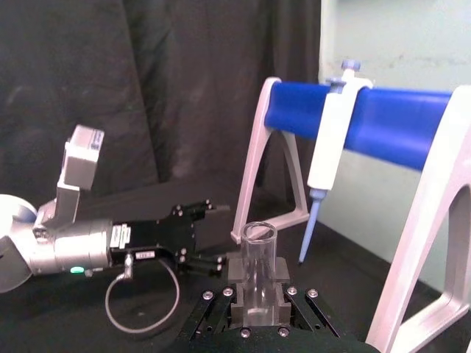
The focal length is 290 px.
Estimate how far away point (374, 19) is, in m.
0.667
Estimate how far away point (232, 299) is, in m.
0.136
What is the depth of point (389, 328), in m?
0.274
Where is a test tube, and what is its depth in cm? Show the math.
Location: (255, 229)
Edge pixels: (244, 274), (274, 274)
Size in the image = 274 − 244 = 30 px
Real size ≈ 1.5 cm
Distance from the camera = focal length × real size / size in the image = 290 × 1.5 / 30 = 14.5 cm
